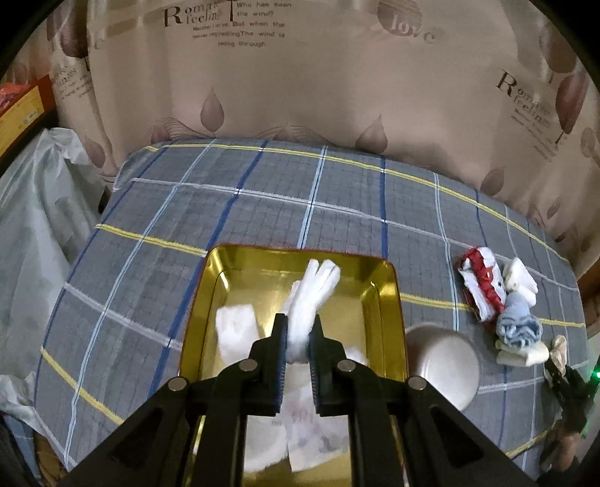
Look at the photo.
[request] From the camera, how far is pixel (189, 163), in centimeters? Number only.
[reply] 33.9
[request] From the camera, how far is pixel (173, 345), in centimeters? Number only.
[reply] 19.2
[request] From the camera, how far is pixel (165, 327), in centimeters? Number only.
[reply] 20.0
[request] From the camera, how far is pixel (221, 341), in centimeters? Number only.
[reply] 13.6
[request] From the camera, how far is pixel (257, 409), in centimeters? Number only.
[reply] 6.4
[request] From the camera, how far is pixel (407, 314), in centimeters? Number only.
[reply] 22.8
